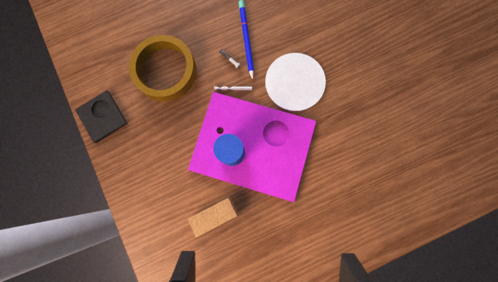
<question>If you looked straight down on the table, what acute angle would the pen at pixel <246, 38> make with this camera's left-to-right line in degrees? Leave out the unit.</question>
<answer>82</answer>
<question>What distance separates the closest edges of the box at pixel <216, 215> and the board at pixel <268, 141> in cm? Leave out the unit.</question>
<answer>2</answer>
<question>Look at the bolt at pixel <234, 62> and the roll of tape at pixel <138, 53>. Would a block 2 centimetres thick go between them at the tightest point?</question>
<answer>yep</answer>
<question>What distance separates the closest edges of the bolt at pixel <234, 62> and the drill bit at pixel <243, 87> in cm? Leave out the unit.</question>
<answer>3</answer>
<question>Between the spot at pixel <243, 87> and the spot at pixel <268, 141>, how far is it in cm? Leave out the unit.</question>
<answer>9</answer>
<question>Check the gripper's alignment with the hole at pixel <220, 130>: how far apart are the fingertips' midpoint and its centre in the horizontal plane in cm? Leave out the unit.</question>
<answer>12</answer>
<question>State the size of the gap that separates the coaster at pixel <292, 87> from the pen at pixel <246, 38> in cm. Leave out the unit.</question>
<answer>2</answer>
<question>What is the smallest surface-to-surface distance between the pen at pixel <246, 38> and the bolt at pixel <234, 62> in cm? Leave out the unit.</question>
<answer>1</answer>
